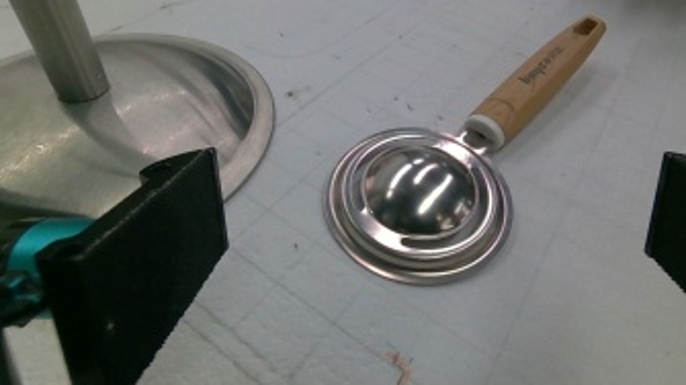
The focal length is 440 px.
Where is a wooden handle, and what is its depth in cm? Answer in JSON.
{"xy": [510, 107], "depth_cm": 20.2}
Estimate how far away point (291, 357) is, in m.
0.13
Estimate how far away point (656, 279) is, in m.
0.16
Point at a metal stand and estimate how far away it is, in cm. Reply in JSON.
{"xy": [58, 146], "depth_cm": 17.2}
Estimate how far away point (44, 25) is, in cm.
16.1
